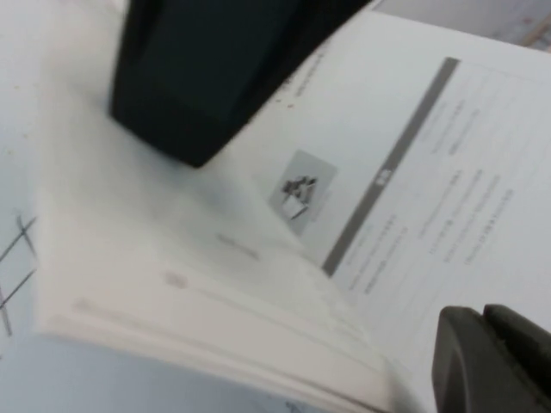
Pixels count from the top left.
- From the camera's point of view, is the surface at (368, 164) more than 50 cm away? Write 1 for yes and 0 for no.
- 0
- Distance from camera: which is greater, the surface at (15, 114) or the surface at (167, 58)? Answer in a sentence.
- Out of the surface at (15, 114) and the surface at (167, 58), the one further from the camera is the surface at (15, 114).
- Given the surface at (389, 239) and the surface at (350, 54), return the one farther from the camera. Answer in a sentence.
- Of the two, the surface at (389, 239) and the surface at (350, 54), the farther is the surface at (350, 54).
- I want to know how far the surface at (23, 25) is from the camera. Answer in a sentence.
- The z-distance from the camera to the surface at (23, 25) is 36.2 cm.
